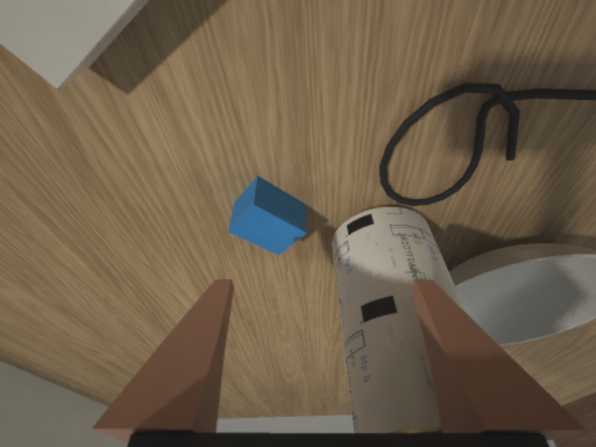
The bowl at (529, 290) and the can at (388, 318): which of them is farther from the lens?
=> bowl
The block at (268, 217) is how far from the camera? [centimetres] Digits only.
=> 15.7
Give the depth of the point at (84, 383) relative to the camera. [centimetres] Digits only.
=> 45.0
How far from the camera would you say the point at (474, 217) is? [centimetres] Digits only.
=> 19.4
